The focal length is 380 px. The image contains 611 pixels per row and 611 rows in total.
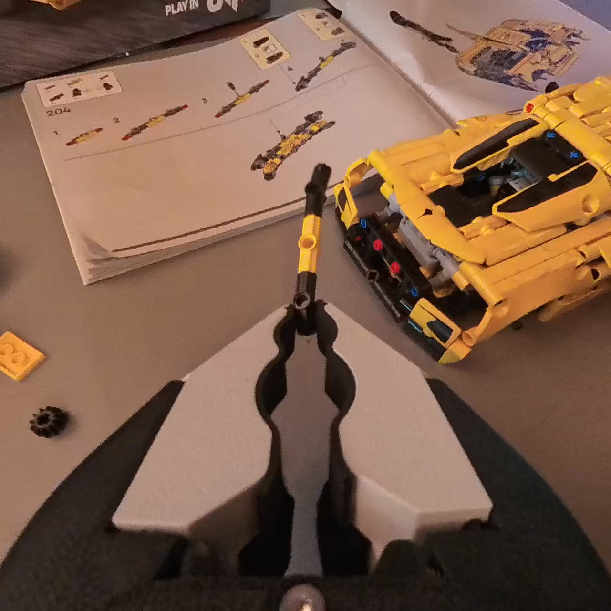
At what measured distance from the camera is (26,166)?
260 mm

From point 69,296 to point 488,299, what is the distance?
207mm

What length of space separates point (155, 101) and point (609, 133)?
0.285 meters

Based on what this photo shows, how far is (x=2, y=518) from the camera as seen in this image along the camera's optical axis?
0.483ft

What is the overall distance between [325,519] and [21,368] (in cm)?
15.7

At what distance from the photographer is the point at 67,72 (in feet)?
1.040

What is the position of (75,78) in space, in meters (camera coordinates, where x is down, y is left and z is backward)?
(-0.164, 0.170, -0.306)

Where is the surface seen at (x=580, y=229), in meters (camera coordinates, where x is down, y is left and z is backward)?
(-0.035, -0.131, -0.185)

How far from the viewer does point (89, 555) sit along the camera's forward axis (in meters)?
0.056

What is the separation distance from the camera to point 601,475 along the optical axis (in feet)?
0.545

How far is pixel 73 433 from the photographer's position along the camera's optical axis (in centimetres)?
16.7

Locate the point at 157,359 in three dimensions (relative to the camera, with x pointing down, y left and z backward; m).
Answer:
(0.028, 0.073, -0.189)

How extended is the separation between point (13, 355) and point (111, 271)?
61mm

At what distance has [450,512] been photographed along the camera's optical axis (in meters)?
0.062

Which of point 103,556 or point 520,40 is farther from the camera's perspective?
point 520,40

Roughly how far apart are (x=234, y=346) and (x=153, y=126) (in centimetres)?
23.6

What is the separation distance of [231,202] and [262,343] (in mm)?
158

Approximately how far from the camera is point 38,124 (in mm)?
277

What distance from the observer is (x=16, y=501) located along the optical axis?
5.95 inches
